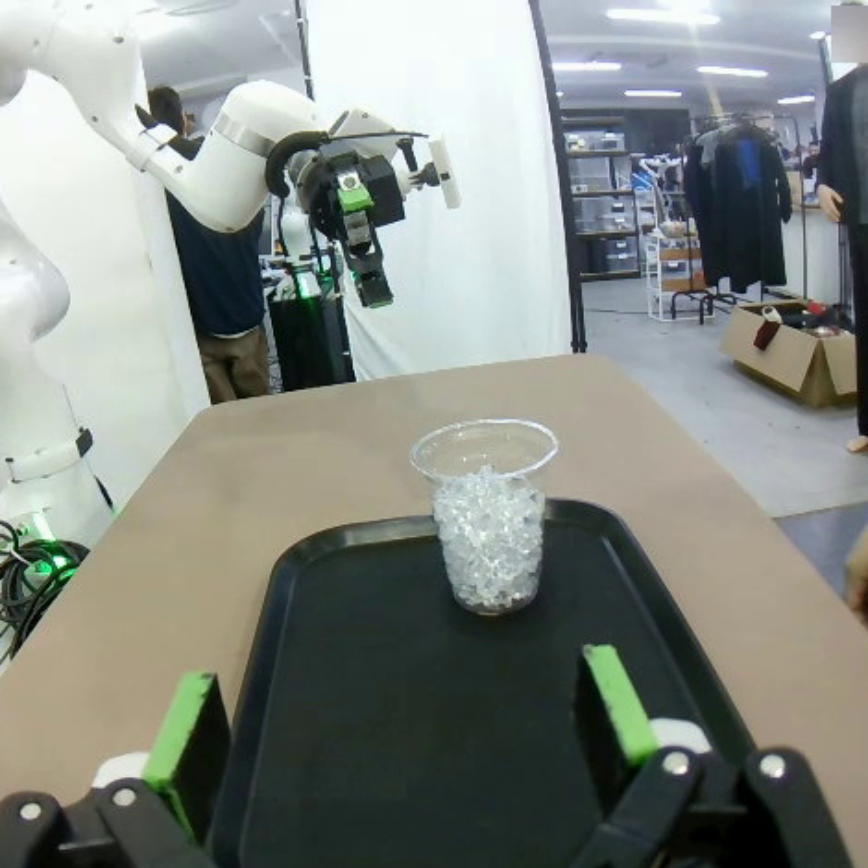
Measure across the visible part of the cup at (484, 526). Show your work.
True size ≈ 12.7 cm
Endpoints: (484, 420), (484, 614)
Size in pixels = 614 − 420 = 194 px
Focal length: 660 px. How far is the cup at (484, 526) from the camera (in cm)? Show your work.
Distance = focal length × true size ÷ size in pixels = 660 × 12.7 ÷ 194 = 43.2 cm
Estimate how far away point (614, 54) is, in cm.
488.8
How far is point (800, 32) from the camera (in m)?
4.243
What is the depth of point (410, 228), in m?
2.399
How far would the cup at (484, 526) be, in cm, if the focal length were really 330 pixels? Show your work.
Distance = focal length × true size ÷ size in pixels = 330 × 12.7 ÷ 194 = 21.6 cm
